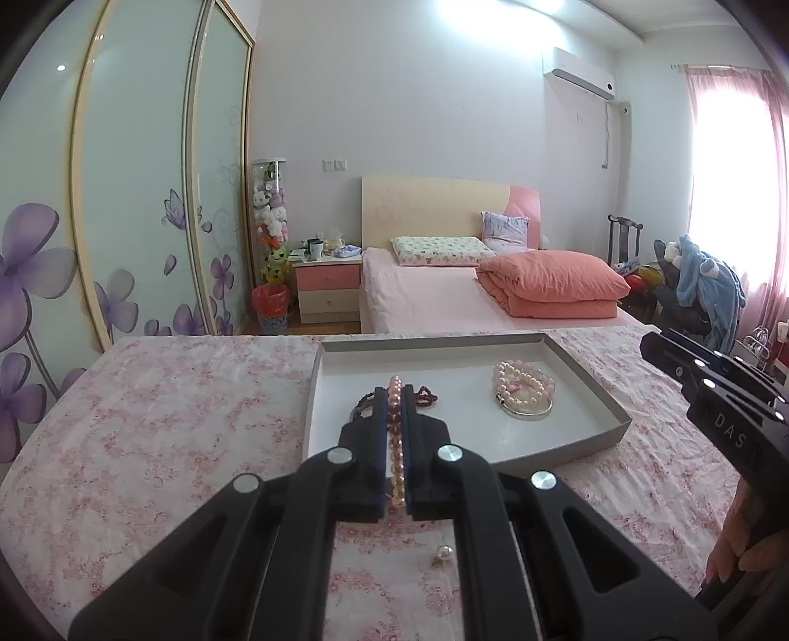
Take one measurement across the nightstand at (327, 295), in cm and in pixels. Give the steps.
Actual size ≈ 45.8 cm
Opposite edges: (326, 256), (329, 322)
Size in pixels = √((329 - 326)² + (322 - 256)²) = 66 px
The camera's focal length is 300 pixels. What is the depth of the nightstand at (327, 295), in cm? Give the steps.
Distance from the camera = focal length · actual size / size in pixels = 300 · 45.8 / 66 = 208.2 cm
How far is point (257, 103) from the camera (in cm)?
166.0
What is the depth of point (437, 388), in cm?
34.8
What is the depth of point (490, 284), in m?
1.531
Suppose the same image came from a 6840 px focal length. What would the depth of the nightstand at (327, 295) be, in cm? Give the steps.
Distance from the camera = focal length · actual size / size in pixels = 6840 · 45.8 / 66 = 4746.5 cm
